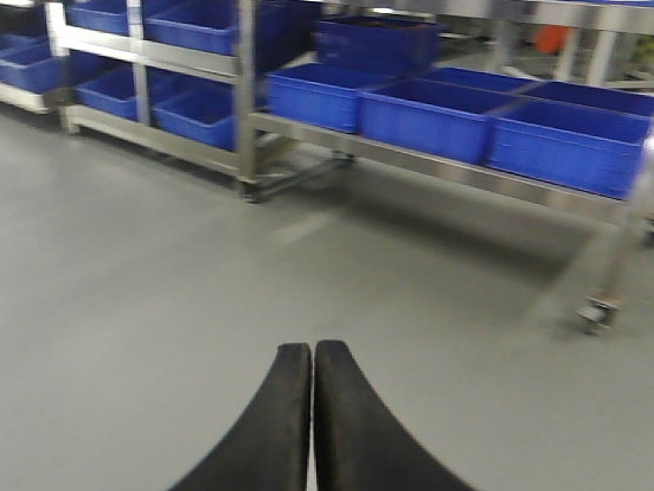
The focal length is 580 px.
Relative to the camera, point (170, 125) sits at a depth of 273.1 cm.
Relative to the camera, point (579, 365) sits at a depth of 139.9 cm.
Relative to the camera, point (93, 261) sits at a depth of 202.1 cm.
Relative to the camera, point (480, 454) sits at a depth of 129.1 cm.
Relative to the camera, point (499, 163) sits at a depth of 188.1 cm.
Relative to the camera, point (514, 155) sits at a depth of 184.2 cm.
